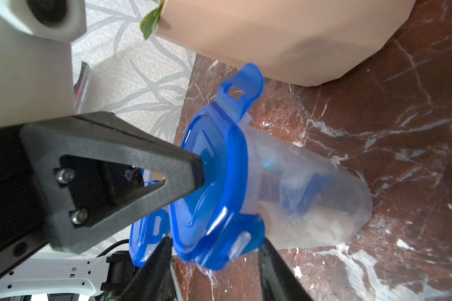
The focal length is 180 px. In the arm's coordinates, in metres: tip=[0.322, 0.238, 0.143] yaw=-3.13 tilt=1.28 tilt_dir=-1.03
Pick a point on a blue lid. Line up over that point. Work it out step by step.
Blue lid: pixel (212, 173)
Where the gripper would land: (213, 244)
Offset right in the image ≈ 0.016 m
Offset up in the image ≈ 0.030 m
Image right, in the arm's axes = (cos(yaw), sin(yaw)) = (cos(-3.13), sin(-3.13)) = (-1.000, -0.012)
Image up, in the arm's axes = (-sin(yaw), cos(yaw)) = (0.012, -1.000)
Move = offset right · image right + offset up · image up = 0.016 · (-1.000, -0.012) + 0.030 · (0.012, -1.000) = (-0.016, -0.030) m
Goal = tip + move = (0.322, 0.238) + (-0.016, -0.030) = (0.306, 0.208) m
Length of the move = √((-0.016)² + (-0.030)²) = 0.034 m
Lined up already (within 0.02 m)? 0.034 ≥ 0.02, so no
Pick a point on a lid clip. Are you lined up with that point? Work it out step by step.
Lid clip: pixel (239, 244)
Where the gripper would land: (213, 244)
Offset right in the image ≈ 0.022 m
Offset up in the image ≈ 0.000 m
Image right, in the arm's axes = (cos(yaw), sin(yaw)) = (cos(-3.13), sin(-3.13)) = (-1.000, -0.012)
Image up, in the arm's axes = (-sin(yaw), cos(yaw)) = (0.012, -1.000)
Move = offset right · image right + offset up · image up = 0.022 · (-1.000, -0.012) + 0.000 · (0.012, -1.000) = (-0.022, 0.000) m
Goal = tip + move = (0.322, 0.238) + (-0.022, 0.000) = (0.300, 0.238) m
Length of the move = √((-0.022)² + 0.000²) = 0.022 m
Lined up (within 0.02 m)? 0.022 ≥ 0.02, so no
